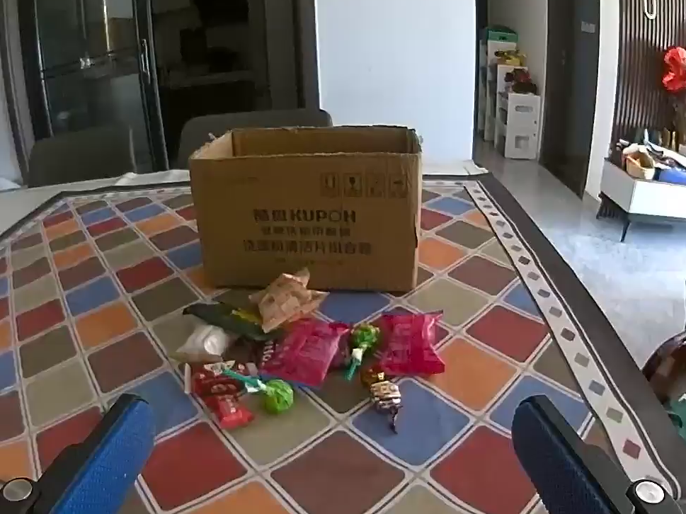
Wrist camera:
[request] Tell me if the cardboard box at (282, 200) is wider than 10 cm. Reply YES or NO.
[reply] YES.
